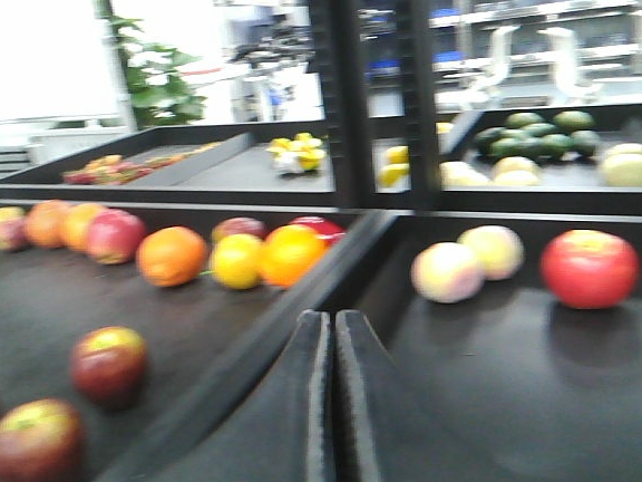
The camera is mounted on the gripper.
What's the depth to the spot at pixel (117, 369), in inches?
22 in
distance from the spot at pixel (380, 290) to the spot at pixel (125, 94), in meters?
1.56 m
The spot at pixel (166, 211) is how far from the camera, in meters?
1.06 m
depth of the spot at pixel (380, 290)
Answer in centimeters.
73 cm
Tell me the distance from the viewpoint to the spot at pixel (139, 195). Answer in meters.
1.20 m
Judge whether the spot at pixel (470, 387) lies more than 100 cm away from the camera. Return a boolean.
false
